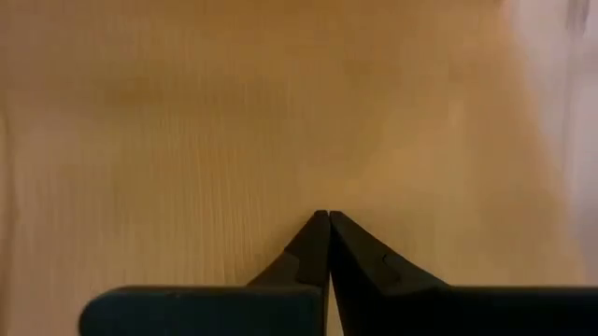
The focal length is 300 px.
<question>Please give distance of the surface at (139, 29) from the surface at (117, 219). I need it in mm.</question>
<answer>70 mm</answer>
<question>If I'm looking through this camera, how far away is the surface at (43, 297)? I need it in mm.</question>
<answer>95 mm</answer>
<question>what is distance between the surface at (249, 40) and the surface at (269, 198)
I need it in mm.</question>
<answer>65 mm</answer>
